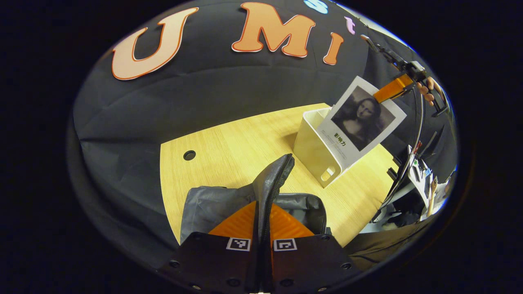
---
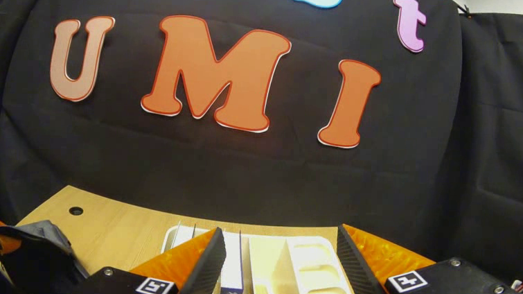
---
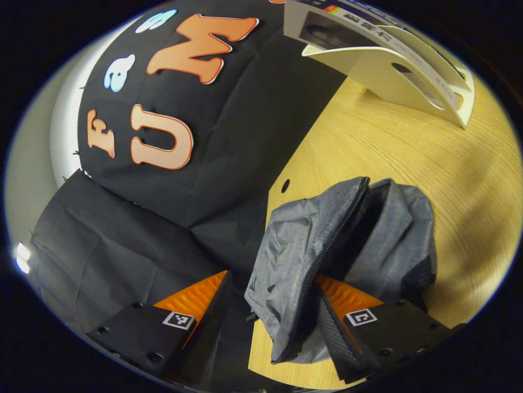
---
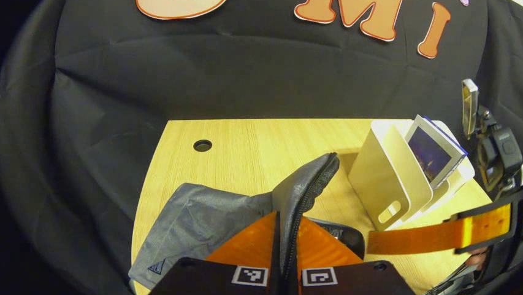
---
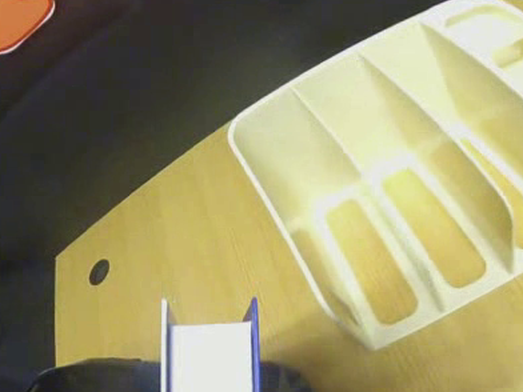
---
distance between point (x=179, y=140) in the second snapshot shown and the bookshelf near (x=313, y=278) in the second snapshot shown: 52.5cm.
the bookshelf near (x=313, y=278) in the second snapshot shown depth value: 33.9cm.
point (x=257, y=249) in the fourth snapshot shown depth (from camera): 8.9cm.
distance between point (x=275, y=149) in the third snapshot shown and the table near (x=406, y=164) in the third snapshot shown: 51.0cm.
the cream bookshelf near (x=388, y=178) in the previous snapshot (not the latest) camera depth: 33.4cm.
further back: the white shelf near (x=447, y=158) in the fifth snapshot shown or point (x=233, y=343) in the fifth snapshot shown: The white shelf near (x=447, y=158) in the fifth snapshot shown.
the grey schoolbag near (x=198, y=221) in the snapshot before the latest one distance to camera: 33.5cm.
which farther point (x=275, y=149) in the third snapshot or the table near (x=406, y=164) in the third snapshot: Point (x=275, y=149) in the third snapshot.
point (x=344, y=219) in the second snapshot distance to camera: 80.3cm.
